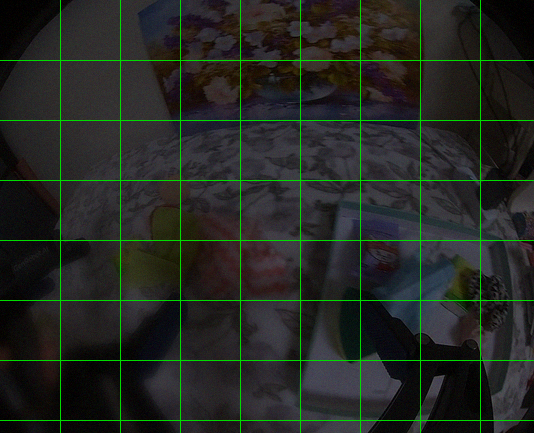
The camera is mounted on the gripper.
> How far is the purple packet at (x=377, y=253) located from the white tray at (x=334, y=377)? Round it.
13 cm
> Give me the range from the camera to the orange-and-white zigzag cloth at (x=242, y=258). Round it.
20 cm
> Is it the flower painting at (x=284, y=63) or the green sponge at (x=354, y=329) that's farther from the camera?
the flower painting
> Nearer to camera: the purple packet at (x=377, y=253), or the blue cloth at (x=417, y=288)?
the blue cloth
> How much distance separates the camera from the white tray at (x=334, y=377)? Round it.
15 cm
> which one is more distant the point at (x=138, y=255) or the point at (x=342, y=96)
the point at (x=342, y=96)
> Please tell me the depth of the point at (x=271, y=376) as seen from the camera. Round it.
16 cm
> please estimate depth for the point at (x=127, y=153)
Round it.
53 cm
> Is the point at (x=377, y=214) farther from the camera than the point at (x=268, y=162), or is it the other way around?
the point at (x=268, y=162)
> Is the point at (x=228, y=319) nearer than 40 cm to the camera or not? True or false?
true
